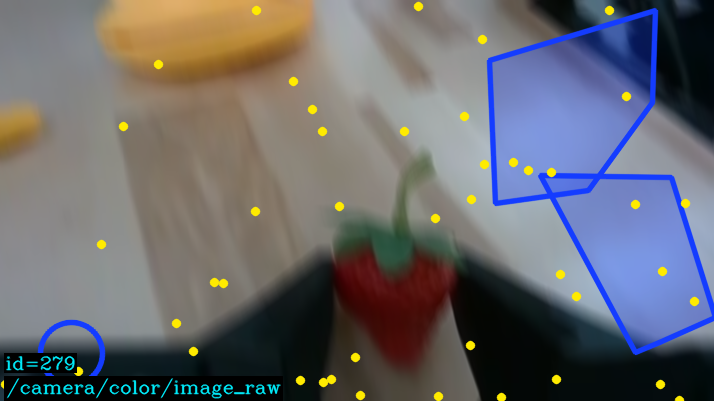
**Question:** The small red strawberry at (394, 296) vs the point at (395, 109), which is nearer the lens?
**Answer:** The small red strawberry at (394, 296).

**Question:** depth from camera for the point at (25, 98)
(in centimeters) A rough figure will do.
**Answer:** Estimated at 14 centimetres.

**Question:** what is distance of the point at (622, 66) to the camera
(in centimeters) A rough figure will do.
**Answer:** Depth: 20 centimetres.

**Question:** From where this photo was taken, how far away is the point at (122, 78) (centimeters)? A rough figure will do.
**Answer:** 16 centimetres or so.

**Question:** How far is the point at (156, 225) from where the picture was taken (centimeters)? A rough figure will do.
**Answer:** I'd estimate 12 centimetres.

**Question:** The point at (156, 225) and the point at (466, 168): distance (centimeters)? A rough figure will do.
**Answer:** Just about 11 centimetres.

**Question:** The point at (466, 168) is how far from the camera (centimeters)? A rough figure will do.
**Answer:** Around 15 centimetres.

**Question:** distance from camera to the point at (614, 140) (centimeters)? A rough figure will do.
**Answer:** I'd estimate 17 centimetres.

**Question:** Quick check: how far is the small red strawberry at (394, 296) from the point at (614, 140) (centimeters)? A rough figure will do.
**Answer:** approx 14 centimetres

